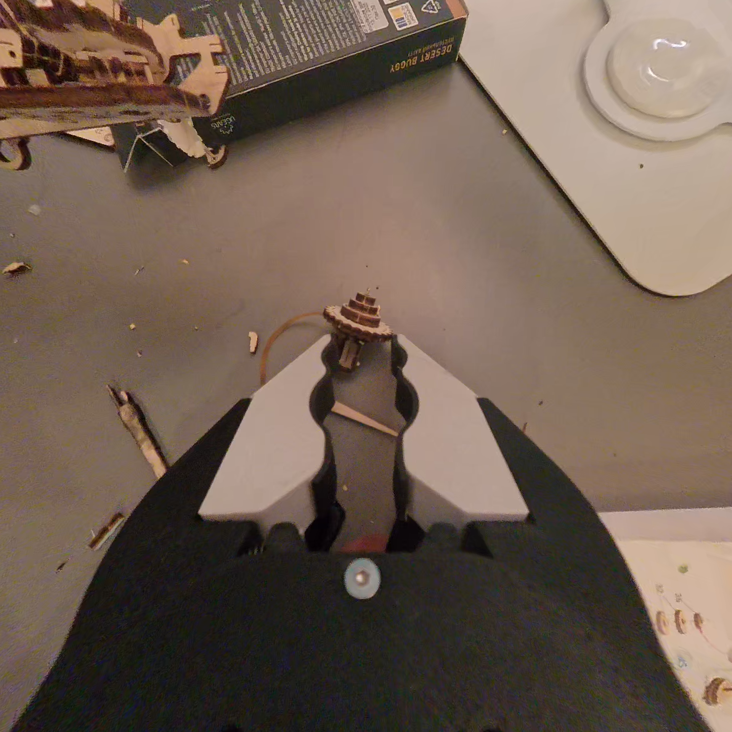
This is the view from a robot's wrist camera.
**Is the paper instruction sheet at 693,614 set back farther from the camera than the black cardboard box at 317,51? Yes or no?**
No

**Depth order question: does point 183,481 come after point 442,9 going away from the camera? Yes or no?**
No

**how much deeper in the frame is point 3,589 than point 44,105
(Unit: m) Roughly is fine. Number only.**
0.08

